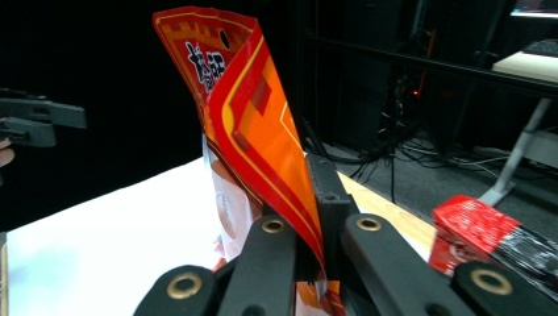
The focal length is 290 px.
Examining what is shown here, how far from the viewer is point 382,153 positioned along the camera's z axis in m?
1.794

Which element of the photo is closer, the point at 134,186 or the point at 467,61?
the point at 134,186

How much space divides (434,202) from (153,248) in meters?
1.461

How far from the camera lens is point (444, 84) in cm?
166.7

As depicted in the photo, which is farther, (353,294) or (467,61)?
(467,61)

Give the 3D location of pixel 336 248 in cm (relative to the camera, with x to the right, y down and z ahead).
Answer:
(1.6, 2.5, 7.8)

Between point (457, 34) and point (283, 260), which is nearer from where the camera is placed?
point (283, 260)

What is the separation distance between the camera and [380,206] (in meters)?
0.532

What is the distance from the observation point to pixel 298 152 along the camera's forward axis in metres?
0.069

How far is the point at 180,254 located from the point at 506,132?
6.766 ft

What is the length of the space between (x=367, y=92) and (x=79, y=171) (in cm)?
143.1

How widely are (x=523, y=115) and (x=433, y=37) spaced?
690 mm

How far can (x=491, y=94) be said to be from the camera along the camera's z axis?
1.690 m

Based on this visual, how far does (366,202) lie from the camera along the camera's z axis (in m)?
0.541

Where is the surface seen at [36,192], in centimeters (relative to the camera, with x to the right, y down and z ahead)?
(-91.4, 13.1, 107.0)

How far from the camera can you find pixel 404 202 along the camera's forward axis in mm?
1497

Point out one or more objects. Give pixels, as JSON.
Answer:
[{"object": "folded orange film", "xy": [263, 124]}]

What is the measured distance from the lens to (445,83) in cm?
165.2
